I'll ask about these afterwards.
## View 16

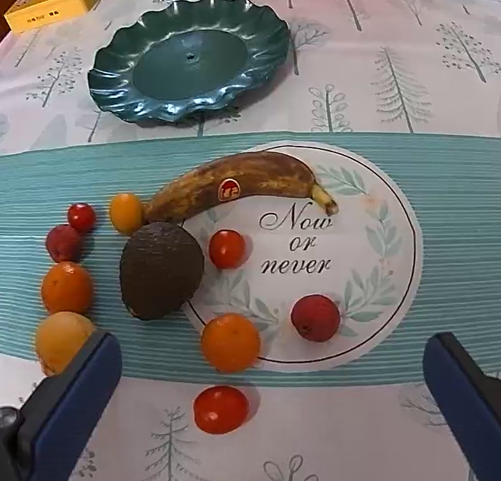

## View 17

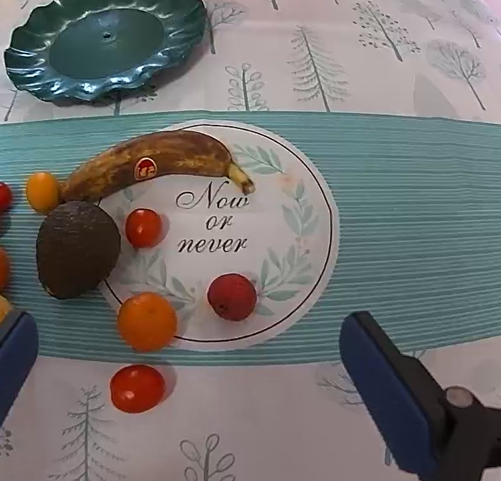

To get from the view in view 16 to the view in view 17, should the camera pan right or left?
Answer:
right
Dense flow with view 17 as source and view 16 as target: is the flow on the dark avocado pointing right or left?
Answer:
right
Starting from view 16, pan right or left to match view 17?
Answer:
right
